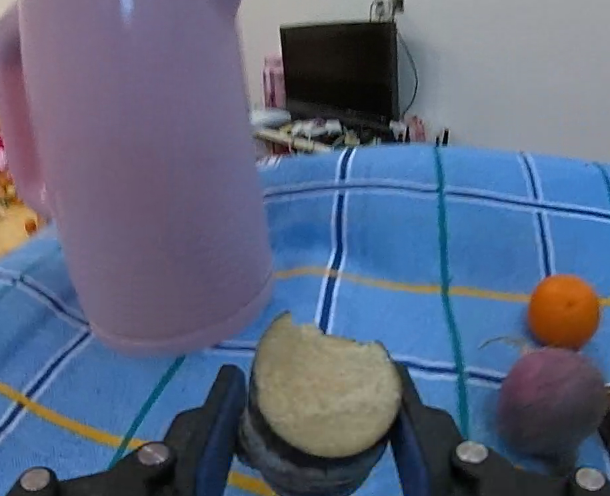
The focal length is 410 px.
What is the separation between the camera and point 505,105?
1.321 metres

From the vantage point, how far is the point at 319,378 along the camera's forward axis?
0.091m

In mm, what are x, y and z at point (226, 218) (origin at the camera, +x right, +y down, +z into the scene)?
(-42, -16, 216)

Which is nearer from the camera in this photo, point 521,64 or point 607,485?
point 607,485

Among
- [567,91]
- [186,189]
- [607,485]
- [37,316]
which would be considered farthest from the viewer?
[567,91]

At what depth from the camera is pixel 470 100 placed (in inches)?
56.70

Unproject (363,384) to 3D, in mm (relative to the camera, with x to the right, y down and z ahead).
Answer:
(14, 32, 92)

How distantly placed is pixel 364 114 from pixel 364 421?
1.808 metres

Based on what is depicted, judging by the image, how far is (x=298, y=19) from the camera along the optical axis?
2.044m

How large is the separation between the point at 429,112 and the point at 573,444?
5.526 feet

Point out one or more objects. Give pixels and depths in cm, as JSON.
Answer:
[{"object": "blue cloth", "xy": [391, 244], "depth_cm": 28.7}]

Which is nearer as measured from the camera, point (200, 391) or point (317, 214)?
point (200, 391)

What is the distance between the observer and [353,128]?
174.9cm

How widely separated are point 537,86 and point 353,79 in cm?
82.6

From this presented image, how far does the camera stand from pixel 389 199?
0.986 feet

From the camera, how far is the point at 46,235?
324 millimetres

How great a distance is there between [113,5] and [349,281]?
0.215 meters

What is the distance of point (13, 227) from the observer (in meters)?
1.275
